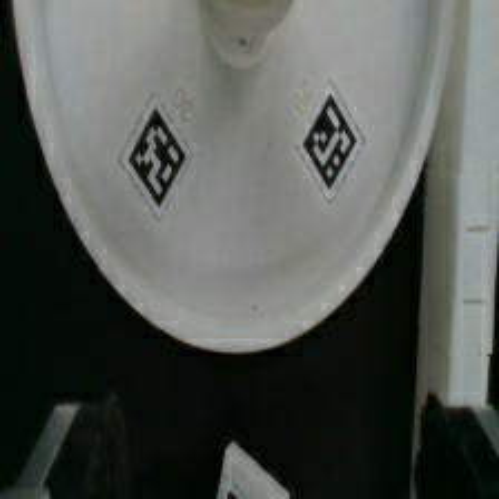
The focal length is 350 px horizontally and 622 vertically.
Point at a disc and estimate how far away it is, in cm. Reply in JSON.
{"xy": [235, 210], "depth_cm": 18.3}
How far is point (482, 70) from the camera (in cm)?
16.1
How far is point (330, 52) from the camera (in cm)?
17.9
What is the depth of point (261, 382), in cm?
19.6
